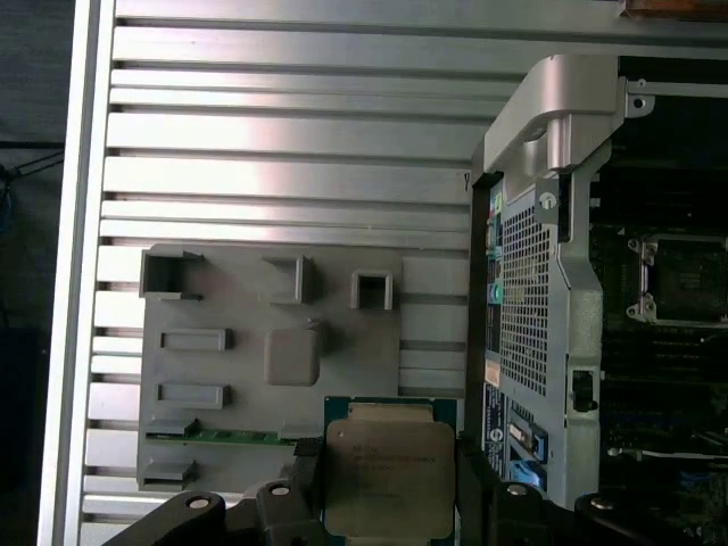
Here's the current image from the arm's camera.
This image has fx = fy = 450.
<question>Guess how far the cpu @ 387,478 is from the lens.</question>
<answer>148 millimetres.</answer>
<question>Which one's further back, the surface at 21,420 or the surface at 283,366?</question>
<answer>The surface at 21,420.</answer>
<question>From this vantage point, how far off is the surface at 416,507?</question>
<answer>147 millimetres.</answer>
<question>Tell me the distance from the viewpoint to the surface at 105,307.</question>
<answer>393 millimetres.</answer>
